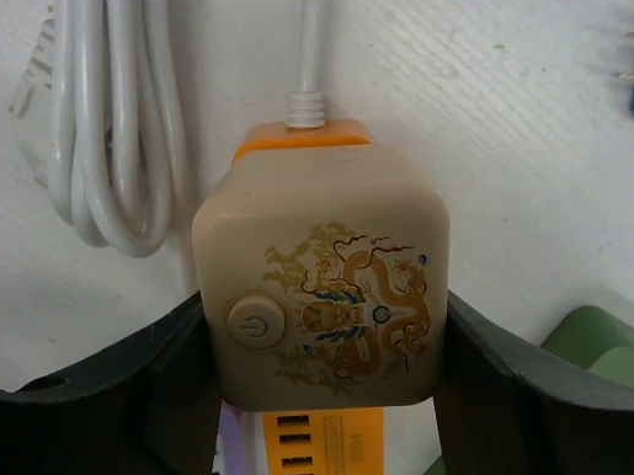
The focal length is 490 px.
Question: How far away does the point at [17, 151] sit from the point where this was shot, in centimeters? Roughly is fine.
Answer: 19 centimeters

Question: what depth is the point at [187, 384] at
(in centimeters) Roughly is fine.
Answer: 10 centimeters

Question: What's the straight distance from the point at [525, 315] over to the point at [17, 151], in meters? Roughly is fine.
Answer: 0.22 meters

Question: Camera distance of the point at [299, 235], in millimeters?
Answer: 103 millimeters

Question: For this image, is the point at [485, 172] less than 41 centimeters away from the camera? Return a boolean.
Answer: True

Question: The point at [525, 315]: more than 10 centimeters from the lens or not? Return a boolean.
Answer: True

